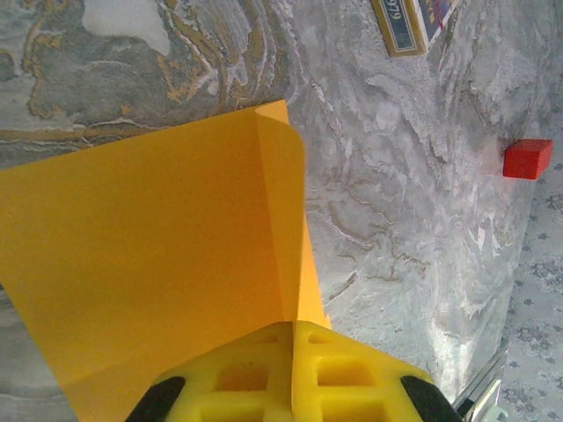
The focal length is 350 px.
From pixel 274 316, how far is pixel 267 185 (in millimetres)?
52

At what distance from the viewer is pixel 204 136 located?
4.13 inches

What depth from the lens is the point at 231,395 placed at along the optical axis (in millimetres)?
58

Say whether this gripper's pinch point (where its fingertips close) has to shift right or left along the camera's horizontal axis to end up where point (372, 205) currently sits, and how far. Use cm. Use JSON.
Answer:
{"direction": "right", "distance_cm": 4.5}

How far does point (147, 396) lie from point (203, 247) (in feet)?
0.18

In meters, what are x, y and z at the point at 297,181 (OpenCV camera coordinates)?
(0.004, -0.010, 0.118)

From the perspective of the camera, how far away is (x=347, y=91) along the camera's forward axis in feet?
0.50

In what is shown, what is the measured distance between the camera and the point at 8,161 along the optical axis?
0.07m

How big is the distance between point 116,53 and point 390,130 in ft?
0.46

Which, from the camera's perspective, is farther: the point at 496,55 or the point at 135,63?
the point at 496,55

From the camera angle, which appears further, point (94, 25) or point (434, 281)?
point (434, 281)

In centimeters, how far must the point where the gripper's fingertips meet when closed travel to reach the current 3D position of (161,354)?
4.4

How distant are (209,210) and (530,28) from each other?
39.0 centimetres

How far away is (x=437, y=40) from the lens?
0.20 metres

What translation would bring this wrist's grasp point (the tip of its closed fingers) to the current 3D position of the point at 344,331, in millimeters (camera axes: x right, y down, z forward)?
(31, 31, 98)

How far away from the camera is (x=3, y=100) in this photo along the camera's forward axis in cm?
7.3

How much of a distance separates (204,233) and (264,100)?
0.05m

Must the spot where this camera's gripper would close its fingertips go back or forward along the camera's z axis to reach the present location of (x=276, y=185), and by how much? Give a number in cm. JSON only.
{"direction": "forward", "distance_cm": 2.8}

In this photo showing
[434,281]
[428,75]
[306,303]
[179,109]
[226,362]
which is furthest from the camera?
[434,281]

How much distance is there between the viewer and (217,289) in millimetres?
117

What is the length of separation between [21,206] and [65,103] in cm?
2.6

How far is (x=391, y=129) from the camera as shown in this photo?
0.19m

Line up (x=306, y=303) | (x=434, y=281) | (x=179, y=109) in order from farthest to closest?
(x=434, y=281) → (x=306, y=303) → (x=179, y=109)

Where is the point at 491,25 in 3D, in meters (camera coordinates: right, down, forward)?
(0.157, -0.142, 0.261)

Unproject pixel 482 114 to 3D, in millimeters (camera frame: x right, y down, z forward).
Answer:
(163, -80, 284)

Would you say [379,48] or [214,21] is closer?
[214,21]

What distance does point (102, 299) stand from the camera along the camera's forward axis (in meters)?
0.09
